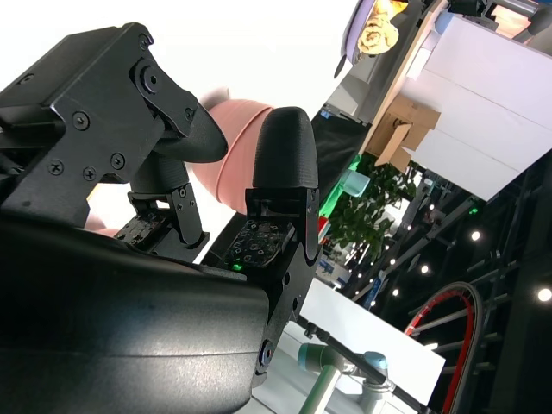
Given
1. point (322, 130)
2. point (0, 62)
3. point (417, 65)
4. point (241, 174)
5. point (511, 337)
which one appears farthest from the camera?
point (511, 337)

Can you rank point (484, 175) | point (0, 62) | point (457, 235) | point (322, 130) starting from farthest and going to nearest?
point (457, 235) > point (484, 175) > point (322, 130) > point (0, 62)

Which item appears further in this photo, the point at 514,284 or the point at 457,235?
the point at 457,235

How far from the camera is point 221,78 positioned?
35.6cm

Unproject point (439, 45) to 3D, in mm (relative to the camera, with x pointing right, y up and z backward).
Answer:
(894, 912, -1871)

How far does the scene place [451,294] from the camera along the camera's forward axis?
444.3 cm

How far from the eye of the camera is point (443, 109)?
2.122 meters

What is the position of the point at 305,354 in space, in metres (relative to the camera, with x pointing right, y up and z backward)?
(0.171, -0.909, -2.129)

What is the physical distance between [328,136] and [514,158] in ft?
5.312

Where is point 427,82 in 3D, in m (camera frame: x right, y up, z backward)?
(0.903, 0.771, -2.048)

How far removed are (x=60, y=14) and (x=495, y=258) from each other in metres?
4.782

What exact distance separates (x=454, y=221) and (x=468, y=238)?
30.7 cm

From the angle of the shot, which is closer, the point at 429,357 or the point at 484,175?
the point at 429,357

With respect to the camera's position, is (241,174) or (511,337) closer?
(241,174)

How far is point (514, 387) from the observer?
9.568 ft

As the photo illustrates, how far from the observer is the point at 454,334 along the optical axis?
14.563ft

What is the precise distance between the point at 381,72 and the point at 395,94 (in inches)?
6.19

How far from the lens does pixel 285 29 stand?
44.3 cm

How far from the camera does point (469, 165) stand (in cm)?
230.8

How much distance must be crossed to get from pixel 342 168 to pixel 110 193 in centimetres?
91.9

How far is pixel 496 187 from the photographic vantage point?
2.333m

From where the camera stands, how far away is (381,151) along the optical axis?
7.194ft

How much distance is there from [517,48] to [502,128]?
471 millimetres
